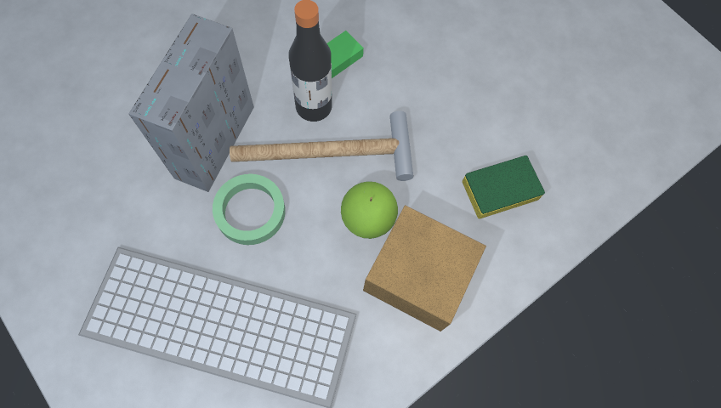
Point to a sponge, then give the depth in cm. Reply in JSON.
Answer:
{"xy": [502, 186], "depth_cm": 82.9}

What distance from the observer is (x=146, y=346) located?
73.8cm

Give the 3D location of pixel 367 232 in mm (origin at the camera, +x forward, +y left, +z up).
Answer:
(770, -10, -40)

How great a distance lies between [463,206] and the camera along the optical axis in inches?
33.34

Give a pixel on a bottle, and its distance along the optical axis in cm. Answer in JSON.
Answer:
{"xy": [310, 65], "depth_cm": 75.0}

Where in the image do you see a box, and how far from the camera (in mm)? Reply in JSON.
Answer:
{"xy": [424, 269], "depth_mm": 731}

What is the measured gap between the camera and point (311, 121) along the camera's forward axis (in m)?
0.887

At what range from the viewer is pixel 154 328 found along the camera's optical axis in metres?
0.747

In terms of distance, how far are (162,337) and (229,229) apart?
17.1 centimetres

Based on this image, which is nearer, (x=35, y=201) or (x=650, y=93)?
(x=35, y=201)

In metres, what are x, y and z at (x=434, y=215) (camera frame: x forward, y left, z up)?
(0.839, -0.114, -0.018)

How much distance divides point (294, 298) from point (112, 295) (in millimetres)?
252

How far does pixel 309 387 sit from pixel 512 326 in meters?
0.990

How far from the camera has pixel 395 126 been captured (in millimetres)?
864

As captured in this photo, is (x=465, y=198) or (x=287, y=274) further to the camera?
(x=465, y=198)

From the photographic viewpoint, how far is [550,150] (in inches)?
34.93

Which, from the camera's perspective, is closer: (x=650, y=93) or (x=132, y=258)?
(x=132, y=258)

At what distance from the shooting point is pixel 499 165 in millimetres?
841

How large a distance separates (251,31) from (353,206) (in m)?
0.394

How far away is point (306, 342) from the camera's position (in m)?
0.748
